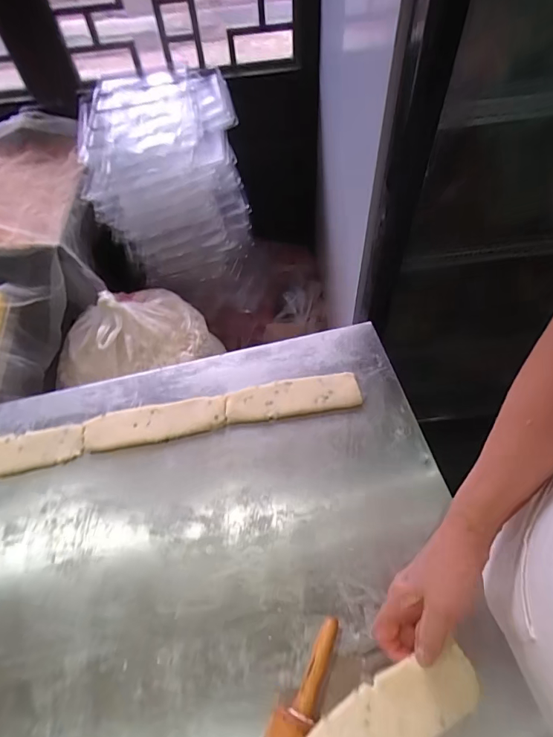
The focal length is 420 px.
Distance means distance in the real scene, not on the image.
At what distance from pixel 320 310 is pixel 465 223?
0.48 metres

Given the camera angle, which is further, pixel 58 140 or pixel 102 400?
pixel 58 140

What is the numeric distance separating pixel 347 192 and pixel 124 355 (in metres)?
0.94

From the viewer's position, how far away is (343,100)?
1104 millimetres

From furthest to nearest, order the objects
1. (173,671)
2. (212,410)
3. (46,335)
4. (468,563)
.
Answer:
(46,335) → (212,410) → (173,671) → (468,563)

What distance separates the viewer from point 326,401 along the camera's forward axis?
61.1 cm

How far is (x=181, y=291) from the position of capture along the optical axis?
1072 millimetres

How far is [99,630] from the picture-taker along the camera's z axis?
48.2cm

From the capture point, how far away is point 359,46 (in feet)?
3.09

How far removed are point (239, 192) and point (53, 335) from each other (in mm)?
514

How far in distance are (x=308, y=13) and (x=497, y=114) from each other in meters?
0.58

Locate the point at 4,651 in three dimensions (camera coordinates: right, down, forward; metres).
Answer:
(-0.308, 0.321, 0.475)

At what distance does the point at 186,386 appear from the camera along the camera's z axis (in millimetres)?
648

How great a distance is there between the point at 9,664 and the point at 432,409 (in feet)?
3.60

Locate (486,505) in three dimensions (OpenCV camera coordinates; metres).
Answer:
(0.185, 0.121, 0.370)

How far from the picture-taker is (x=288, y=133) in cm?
114.8

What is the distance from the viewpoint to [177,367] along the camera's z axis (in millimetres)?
668

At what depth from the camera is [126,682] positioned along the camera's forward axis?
452 mm

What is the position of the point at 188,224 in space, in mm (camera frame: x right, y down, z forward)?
(-193, -316, 920)

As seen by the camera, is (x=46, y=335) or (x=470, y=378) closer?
(x=46, y=335)

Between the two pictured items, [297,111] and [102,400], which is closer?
[102,400]

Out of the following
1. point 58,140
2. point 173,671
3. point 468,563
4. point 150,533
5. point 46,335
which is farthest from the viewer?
point 58,140

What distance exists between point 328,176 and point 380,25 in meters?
0.46
